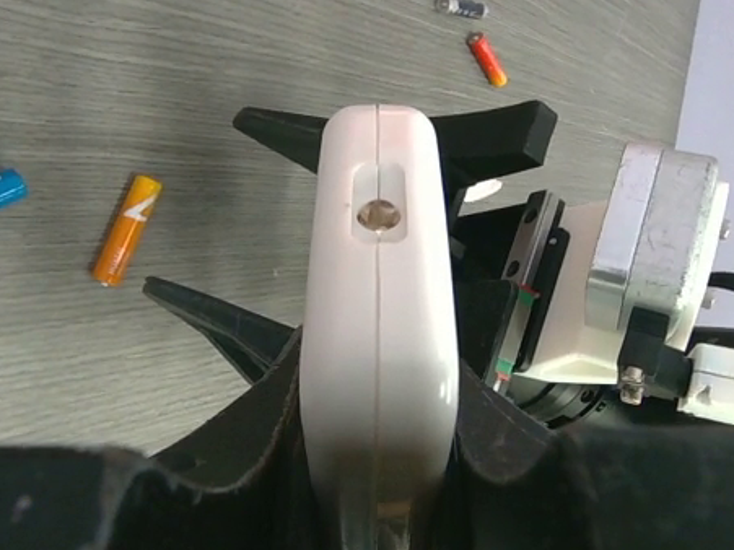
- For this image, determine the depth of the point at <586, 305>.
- Close to 6.3 in.
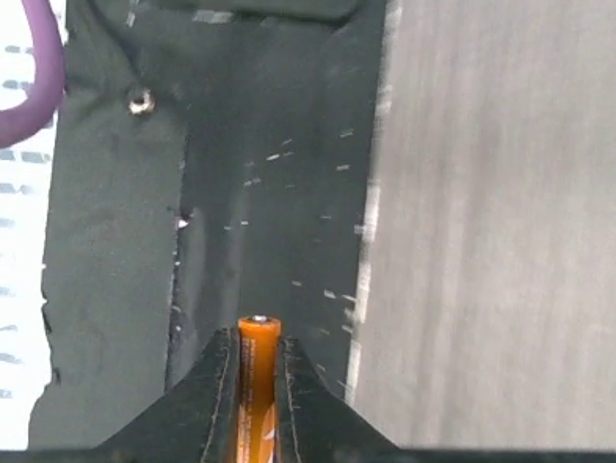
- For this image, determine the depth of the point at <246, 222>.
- Close to 7.7 in.
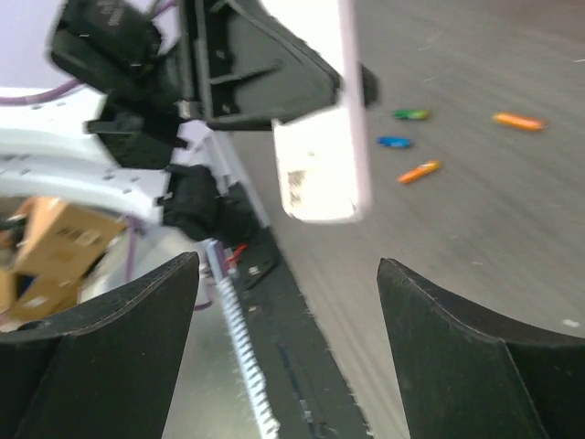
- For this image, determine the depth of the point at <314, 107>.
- Close to 6.4 in.
